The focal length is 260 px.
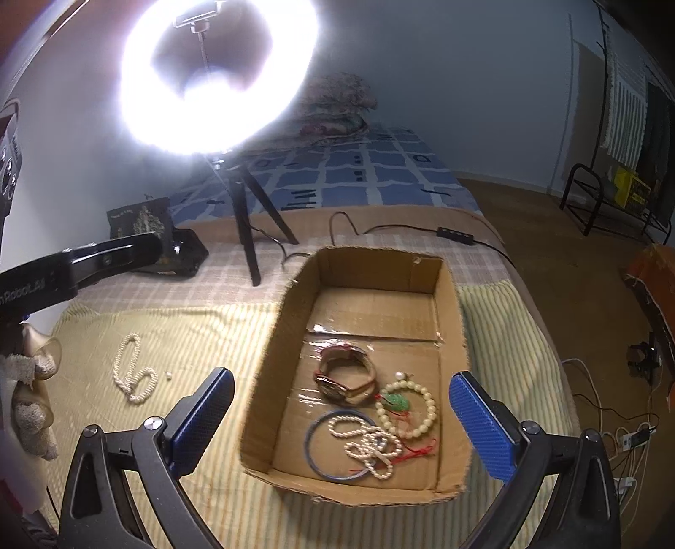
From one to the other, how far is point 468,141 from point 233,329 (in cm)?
169.8

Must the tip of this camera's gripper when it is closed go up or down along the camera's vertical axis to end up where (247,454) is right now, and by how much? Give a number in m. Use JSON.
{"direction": "down", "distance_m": 0.089}

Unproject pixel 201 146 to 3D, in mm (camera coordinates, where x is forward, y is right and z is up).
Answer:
(274, -187, 198)

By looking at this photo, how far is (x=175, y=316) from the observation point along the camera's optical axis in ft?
1.11

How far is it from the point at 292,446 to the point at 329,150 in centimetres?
99.4

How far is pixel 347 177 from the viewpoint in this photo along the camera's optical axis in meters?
0.69

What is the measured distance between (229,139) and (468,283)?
1.275 feet

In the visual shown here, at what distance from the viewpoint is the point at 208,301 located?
360 mm

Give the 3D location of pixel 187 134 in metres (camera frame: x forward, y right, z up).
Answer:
(0.257, -0.206, 0.214)

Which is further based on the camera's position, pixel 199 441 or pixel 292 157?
pixel 292 157

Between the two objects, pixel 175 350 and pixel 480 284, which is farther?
pixel 480 284

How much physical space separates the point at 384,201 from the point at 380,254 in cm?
31.1

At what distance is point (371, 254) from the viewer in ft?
1.03

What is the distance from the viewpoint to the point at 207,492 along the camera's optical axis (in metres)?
0.18

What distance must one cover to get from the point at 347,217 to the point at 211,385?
44.8 cm

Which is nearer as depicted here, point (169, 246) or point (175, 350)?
point (175, 350)

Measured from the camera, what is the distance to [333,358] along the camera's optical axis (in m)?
0.28

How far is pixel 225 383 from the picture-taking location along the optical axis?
97mm

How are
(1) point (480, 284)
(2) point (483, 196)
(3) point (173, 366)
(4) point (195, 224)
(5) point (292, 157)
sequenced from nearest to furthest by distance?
(3) point (173, 366), (1) point (480, 284), (4) point (195, 224), (5) point (292, 157), (2) point (483, 196)

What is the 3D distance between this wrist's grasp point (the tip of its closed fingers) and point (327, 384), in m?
0.12

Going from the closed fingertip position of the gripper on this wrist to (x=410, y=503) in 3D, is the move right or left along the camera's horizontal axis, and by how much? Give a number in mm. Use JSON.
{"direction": "right", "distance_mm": 46}

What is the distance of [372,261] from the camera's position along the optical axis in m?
0.32

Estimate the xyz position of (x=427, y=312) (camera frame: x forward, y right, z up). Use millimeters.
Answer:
(310, 109, -23)

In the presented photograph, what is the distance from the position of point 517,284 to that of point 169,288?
592 mm

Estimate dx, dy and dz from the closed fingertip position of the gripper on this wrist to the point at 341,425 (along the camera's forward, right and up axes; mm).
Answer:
(94, 1, -89)

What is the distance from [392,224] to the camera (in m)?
0.46

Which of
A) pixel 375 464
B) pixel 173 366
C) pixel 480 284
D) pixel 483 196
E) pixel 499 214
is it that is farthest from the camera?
pixel 483 196
